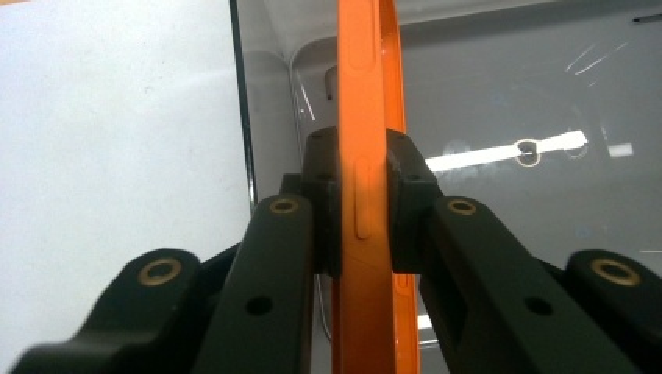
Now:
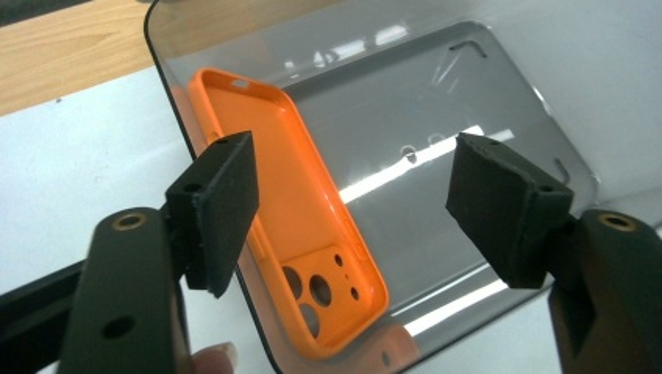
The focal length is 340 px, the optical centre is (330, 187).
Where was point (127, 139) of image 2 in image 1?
[188, 50]
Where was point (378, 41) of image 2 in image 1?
out of view
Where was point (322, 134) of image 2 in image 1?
[418, 97]
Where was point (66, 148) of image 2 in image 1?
[123, 46]
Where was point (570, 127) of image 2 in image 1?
out of view
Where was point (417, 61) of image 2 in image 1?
[574, 26]
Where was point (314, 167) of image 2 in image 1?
hidden
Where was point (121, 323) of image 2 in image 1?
on the gripper
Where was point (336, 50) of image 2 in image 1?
out of view
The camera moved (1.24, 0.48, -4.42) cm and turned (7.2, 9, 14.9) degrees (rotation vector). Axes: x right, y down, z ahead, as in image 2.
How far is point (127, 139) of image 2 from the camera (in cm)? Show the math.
Match in image 1: (188, 50)
Lens distortion: small
With the camera's turn undone = (188, 50) rotated by (-7.2, -9, -14.9) degrees = (100, 137)
Disparity in x = 100 − 127 = -27 px
Pixels from centre = 100 − 330 = -230 px
Depth = (focal length × move right − pixels from centre × move ahead) / disparity = (340 × 1.24 − (-230) × (-4.42)) / (-27) = (421.6 − 1016.6) / (-27) = -595 / (-27) = 22.0 cm
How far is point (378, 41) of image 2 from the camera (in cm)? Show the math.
Match in image 1: out of view, so can't triangulate
Depth ≈ 25.6 cm
